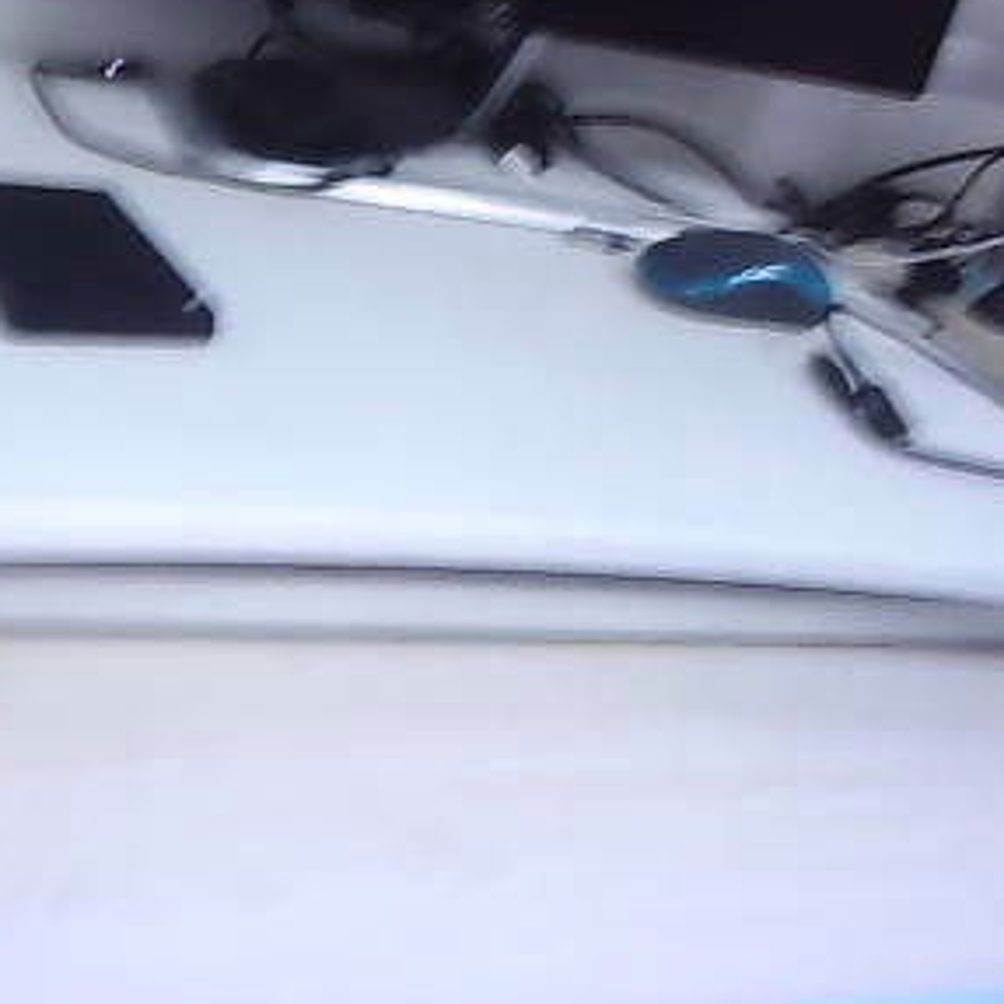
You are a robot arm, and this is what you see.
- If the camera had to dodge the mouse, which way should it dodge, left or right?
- left
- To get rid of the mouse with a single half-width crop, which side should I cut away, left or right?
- right
